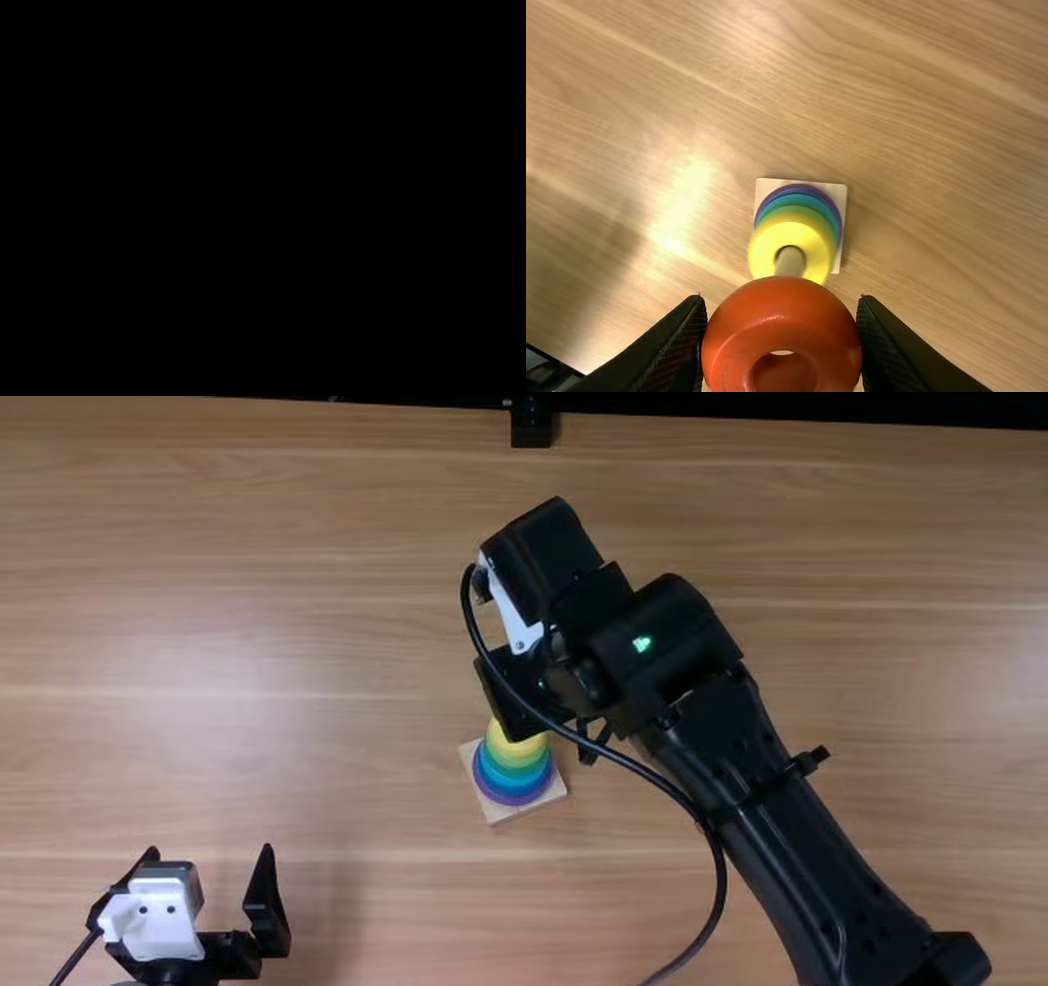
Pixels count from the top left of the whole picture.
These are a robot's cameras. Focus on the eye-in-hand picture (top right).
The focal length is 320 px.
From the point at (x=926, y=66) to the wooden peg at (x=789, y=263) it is 24 cm.
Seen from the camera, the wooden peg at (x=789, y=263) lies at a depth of 17 cm.
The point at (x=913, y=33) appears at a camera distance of 29 cm.
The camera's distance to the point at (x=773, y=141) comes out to 31 cm.
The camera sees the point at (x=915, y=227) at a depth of 30 cm.
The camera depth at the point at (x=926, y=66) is 29 cm.
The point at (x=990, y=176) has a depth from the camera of 29 cm.
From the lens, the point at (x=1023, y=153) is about 29 cm away.
